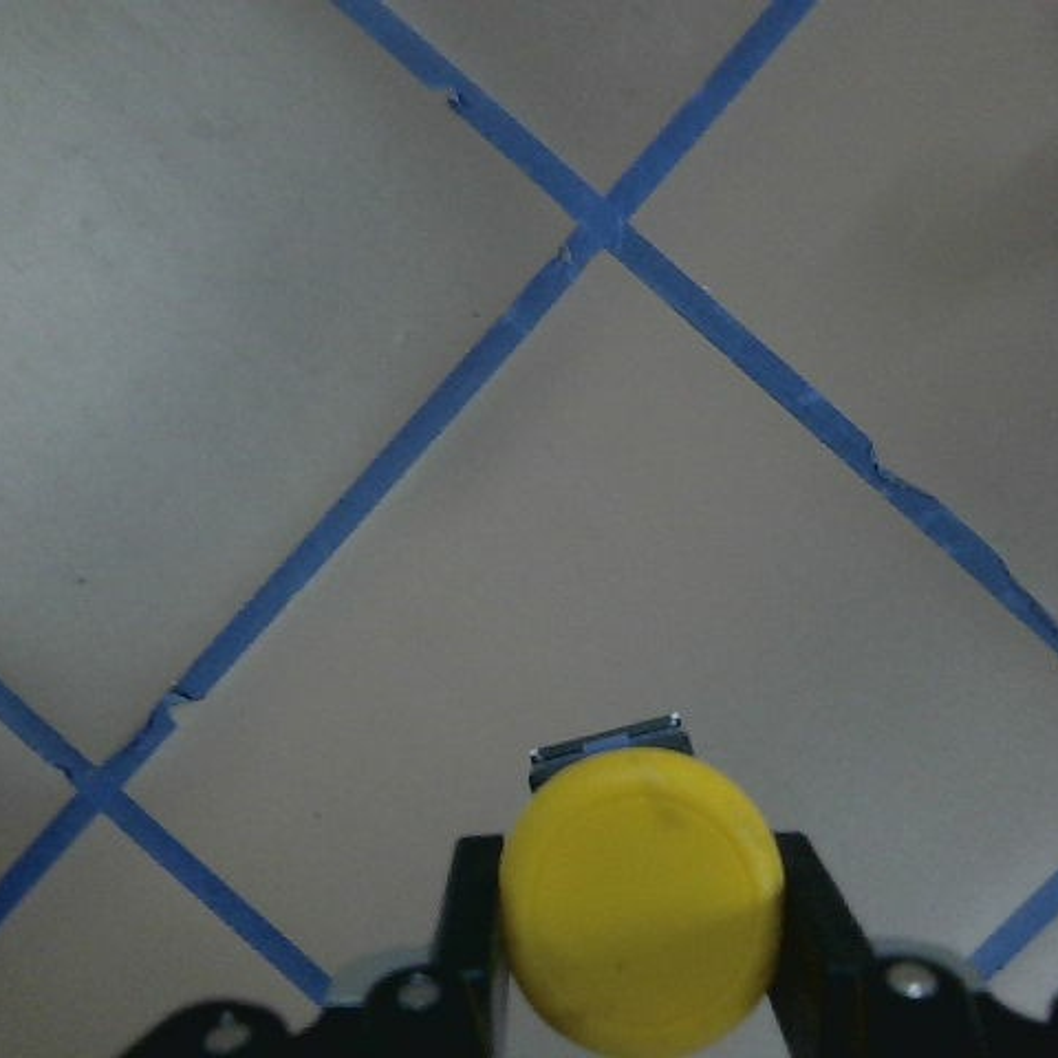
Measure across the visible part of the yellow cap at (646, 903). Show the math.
Real span ≈ 3.7 cm
Edge pixels: (503, 903), (781, 903)
Span in the image = 781 - 503 = 278 px
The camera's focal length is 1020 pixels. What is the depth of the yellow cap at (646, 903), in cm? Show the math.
Distance = focal length × real span / span in the image = 1020 × 3.7 / 278 = 13.6 cm
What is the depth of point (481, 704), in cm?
32.6
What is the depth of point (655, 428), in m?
0.31
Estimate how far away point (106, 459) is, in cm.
32.7
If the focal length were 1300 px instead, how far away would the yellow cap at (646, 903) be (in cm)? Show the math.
Distance = focal length × real span / span in the image = 1300 × 3.7 / 278 = 17.3 cm
